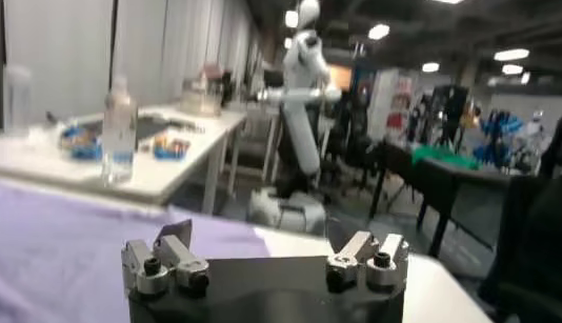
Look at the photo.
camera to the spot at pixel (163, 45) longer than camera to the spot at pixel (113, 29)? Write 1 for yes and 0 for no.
1
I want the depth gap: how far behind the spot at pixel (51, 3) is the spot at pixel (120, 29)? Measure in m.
Close to 0.86 metres.
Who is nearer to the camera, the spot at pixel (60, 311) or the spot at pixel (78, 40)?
The spot at pixel (60, 311) is the nearer one.
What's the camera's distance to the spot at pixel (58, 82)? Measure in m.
It's 2.38 metres away.
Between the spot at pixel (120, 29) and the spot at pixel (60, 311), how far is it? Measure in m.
It's about 3.26 metres.
